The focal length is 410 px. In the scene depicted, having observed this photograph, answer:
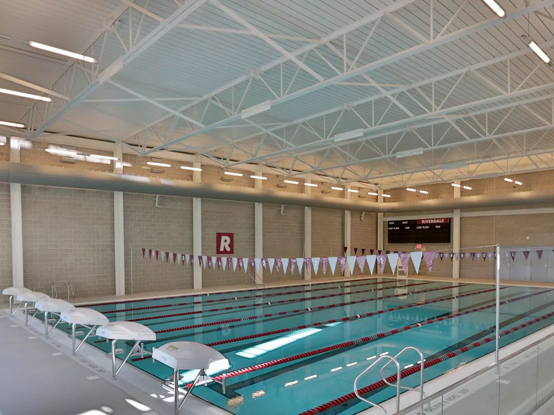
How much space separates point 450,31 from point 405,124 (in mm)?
4557

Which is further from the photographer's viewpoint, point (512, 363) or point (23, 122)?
point (23, 122)

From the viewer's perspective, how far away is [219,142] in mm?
13597

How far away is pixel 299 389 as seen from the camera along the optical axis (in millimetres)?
5319

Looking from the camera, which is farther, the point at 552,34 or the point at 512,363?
the point at 552,34

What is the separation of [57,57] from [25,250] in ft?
20.1

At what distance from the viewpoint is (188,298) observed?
41.2 feet

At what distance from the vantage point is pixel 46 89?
8.06 metres

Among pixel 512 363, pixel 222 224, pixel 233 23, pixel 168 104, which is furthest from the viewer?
pixel 222 224

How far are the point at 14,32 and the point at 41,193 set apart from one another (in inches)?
239

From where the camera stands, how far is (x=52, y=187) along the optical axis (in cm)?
1159

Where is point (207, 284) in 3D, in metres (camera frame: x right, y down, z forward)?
(-2.57, 2.82, 14.97)

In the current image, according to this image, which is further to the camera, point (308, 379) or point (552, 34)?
point (552, 34)

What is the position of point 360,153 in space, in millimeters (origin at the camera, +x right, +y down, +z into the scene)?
(3110, -2014, 15575)

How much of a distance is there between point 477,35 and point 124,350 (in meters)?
7.62

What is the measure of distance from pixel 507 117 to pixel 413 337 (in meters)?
6.39

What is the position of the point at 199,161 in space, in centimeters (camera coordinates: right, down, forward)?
(-284, -170, 1492)

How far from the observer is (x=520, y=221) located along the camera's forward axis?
1780cm

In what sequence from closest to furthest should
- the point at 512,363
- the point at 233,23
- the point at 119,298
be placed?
1. the point at 512,363
2. the point at 233,23
3. the point at 119,298

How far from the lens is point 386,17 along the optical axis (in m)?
6.16

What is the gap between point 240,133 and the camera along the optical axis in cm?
1237

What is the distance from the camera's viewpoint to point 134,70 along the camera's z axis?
26.1 feet

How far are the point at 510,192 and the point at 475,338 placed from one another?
489 inches
